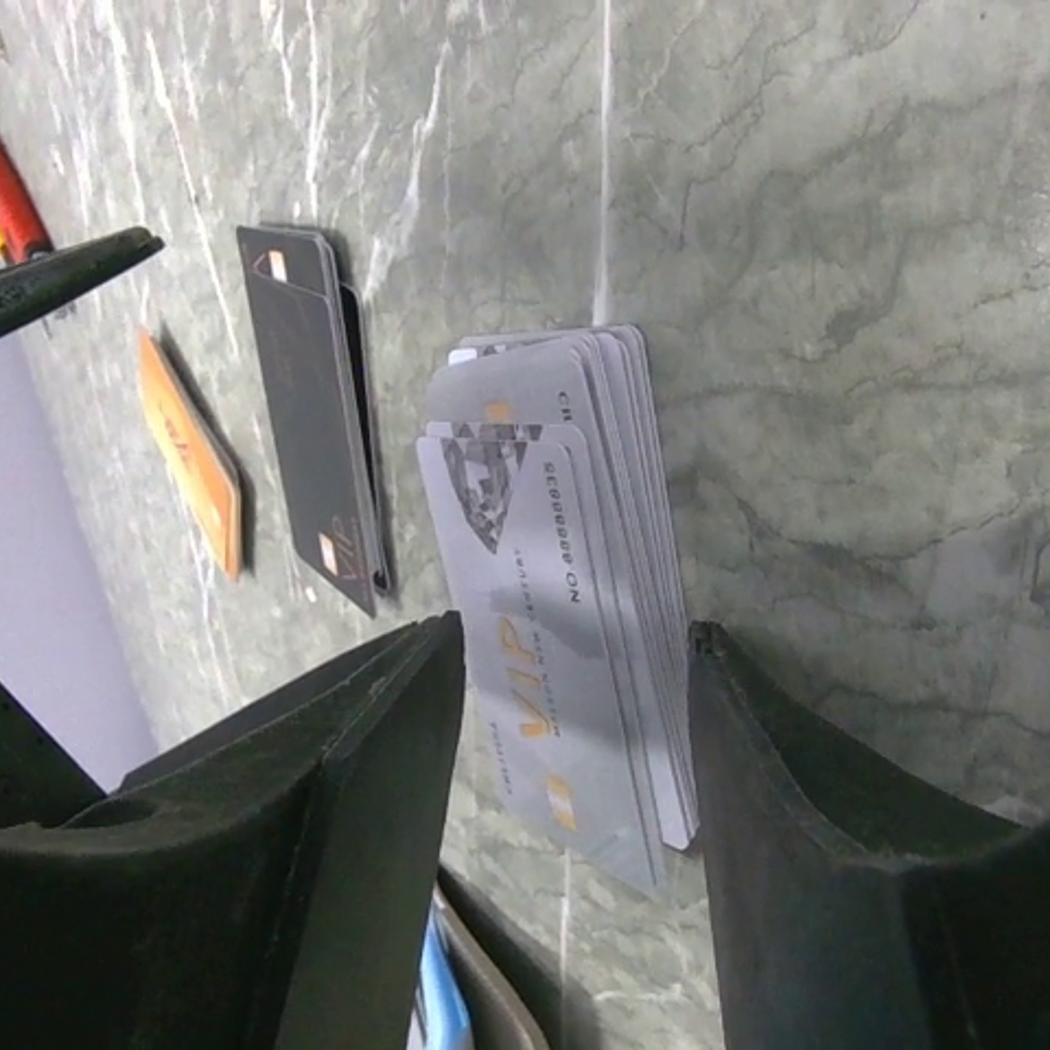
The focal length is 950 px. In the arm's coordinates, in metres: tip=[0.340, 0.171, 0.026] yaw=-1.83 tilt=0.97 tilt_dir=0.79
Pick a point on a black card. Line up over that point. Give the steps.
Black card: at (311, 366)
Spot straight below the gripper: (616, 621)
Error right in the picture ≈ -0.121 m
Error up in the picture ≈ 0.016 m
Picture right, in the arm's axes = (cos(yaw), sin(yaw)) = (cos(-1.83), sin(-1.83)) = (-0.256, -0.967)
Picture up, in the arm's axes = (-sin(yaw), cos(yaw)) = (0.967, -0.256)
Move = error right * picture right + error up * picture up = -0.121 * (-0.256, -0.967) + 0.016 * (0.967, -0.256) = (0.046, 0.113) m
Target = tip + move = (0.340, 0.171) + (0.046, 0.113) = (0.386, 0.284) m
Length of the move = sqrt(0.046^2 + 0.113^2) = 0.122 m
Lined up already (within 0.02 m)? 0.122 >= 0.02, so no
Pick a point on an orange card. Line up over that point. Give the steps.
Orange card: at (195, 458)
Spot straight below the gripper: (616, 621)
Error right in the picture ≈ -0.249 m
Error up in the picture ≈ -0.048 m (measured in the arm's xy plane; from this camera angle, the point appears above the landing spot)
Picture right, in the arm's axes = (cos(yaw), sin(yaw)) = (cos(-1.83), sin(-1.83)) = (-0.256, -0.967)
Picture up, in the arm's axes = (-sin(yaw), cos(yaw)) = (0.967, -0.256)
Move = error right * picture right + error up * picture up = -0.249 * (-0.256, -0.967) + (-0.048) * (0.967, -0.256) = (0.017, 0.253) m
Target = tip + move = (0.340, 0.171) + (0.017, 0.253) = (0.357, 0.424) m
Length of the move = sqrt(0.017^2 + 0.253^2) = 0.254 m
Lined up already (within 0.02 m)? 0.254 >= 0.02, so no
